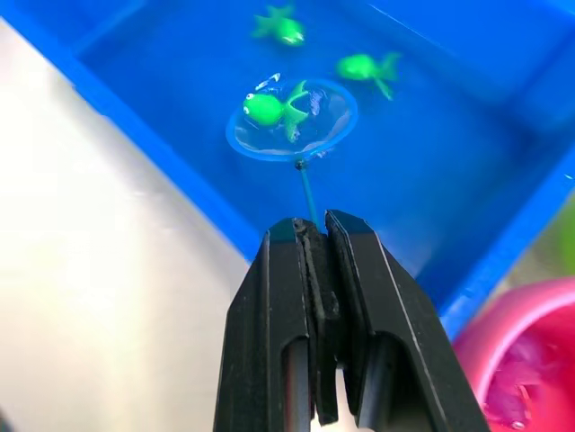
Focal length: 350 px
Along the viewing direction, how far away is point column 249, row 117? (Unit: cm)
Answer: 20.4cm
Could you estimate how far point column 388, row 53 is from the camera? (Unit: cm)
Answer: 23.6cm
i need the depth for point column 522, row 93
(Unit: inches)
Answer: 8.2in
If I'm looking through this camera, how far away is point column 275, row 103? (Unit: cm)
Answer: 20.3cm
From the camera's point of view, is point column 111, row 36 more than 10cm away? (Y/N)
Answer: Y
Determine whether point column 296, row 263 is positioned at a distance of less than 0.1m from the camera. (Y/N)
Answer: Y
